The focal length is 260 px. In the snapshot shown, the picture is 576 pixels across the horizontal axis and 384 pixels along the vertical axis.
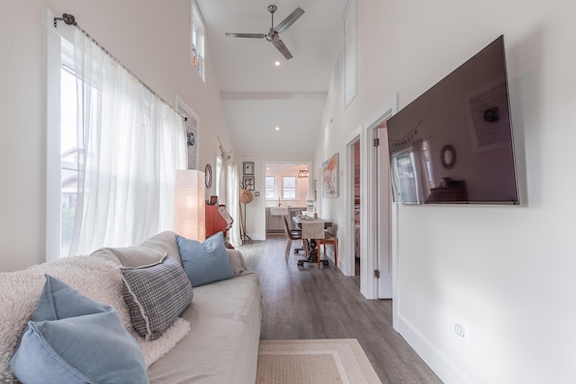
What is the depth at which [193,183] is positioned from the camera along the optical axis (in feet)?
9.40

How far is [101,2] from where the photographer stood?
1781mm

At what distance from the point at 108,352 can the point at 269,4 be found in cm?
440

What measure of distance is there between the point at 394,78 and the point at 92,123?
2308 millimetres

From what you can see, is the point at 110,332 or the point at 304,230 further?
the point at 304,230

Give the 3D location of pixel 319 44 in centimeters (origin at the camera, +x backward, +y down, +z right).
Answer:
(-469, -258, 56)

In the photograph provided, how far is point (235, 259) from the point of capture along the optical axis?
2.32 meters

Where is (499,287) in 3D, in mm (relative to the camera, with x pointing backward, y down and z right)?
(-1245, 458, 1007)

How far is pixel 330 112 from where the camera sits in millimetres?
5376

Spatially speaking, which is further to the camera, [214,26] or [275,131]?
[275,131]

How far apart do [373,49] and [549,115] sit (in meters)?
2.16

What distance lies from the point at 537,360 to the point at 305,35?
4817mm

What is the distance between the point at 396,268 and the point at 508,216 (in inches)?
47.6

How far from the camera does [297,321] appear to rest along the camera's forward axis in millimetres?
2416

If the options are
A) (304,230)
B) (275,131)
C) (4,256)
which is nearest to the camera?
(4,256)

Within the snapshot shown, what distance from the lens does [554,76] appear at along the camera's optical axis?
1008 millimetres

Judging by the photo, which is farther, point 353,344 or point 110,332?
point 353,344

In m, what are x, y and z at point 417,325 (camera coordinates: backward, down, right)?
(-1.93, 0.99, 0.96)

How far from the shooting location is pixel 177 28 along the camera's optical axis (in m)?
3.16

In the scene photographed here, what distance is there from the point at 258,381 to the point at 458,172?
66.2 inches

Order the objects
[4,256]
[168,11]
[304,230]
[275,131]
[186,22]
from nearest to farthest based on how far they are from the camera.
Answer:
[4,256], [168,11], [186,22], [304,230], [275,131]

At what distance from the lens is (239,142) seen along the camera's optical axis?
24.4ft

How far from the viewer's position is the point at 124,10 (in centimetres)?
204
